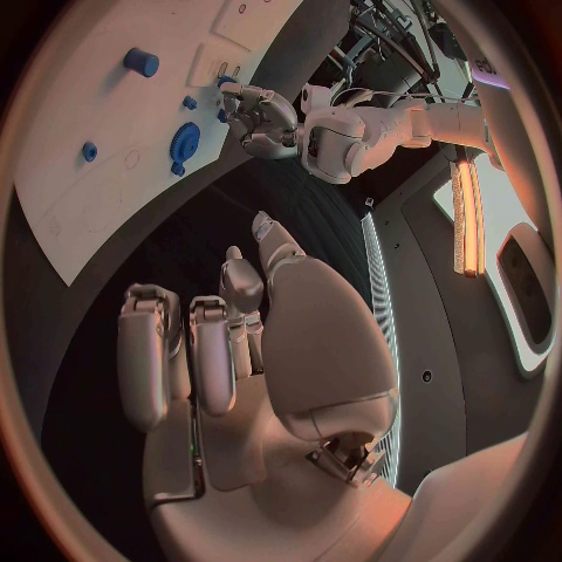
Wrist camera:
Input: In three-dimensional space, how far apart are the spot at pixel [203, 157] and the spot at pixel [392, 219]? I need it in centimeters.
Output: 249.3 cm
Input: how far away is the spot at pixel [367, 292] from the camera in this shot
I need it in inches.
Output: 64.5 in
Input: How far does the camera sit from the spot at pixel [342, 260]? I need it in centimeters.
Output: 147.8 cm
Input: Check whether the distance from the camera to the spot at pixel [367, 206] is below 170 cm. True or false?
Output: False
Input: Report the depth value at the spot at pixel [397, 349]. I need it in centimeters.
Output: 109.6 cm
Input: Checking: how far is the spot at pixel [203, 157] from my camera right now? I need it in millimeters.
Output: 288 mm
